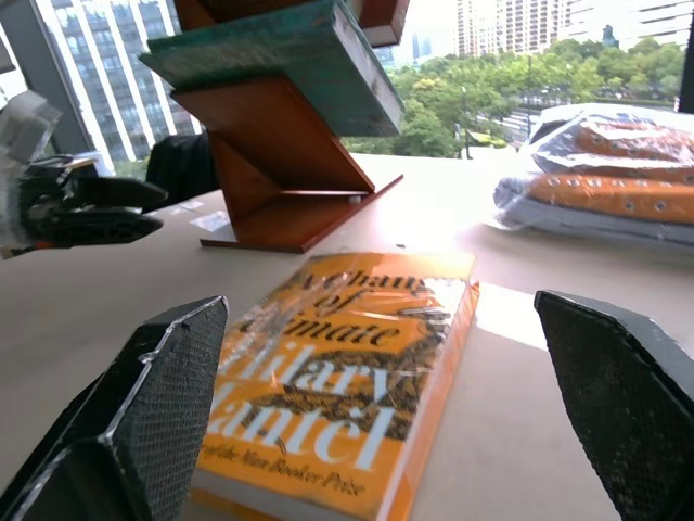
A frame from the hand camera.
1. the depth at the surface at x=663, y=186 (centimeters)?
It's roughly 30.6 cm from the lens.
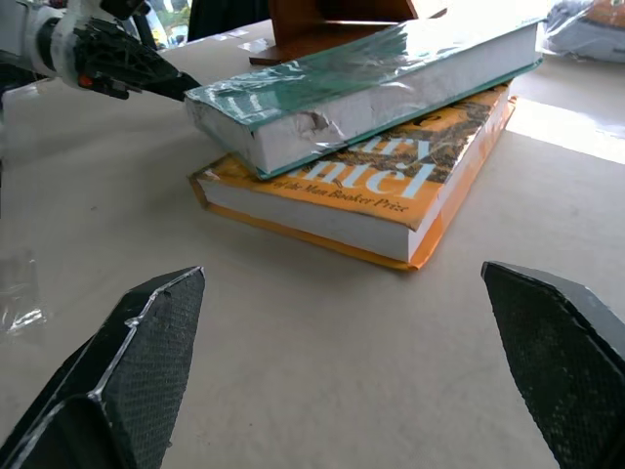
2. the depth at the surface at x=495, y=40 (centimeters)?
It's roughly 25.1 cm from the lens.
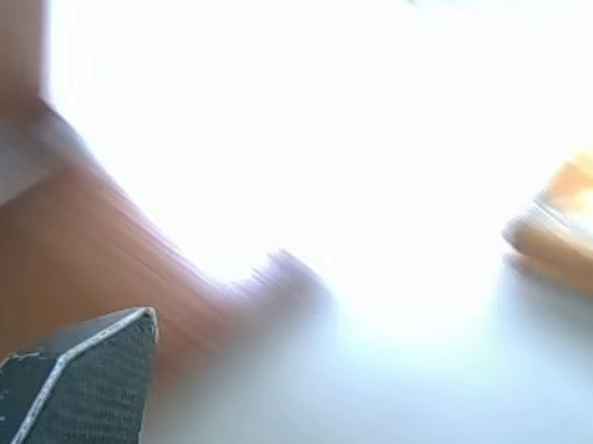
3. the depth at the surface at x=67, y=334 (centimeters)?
It's roughly 9.0 cm from the lens.
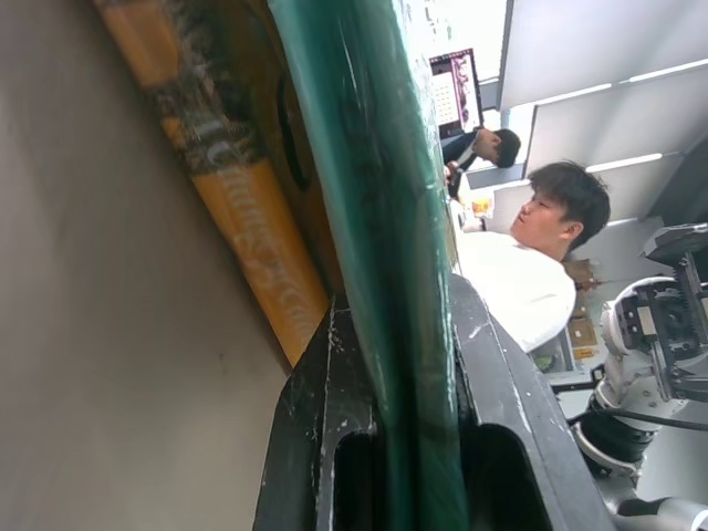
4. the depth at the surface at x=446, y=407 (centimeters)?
It's roughly 6.0 cm from the lens.
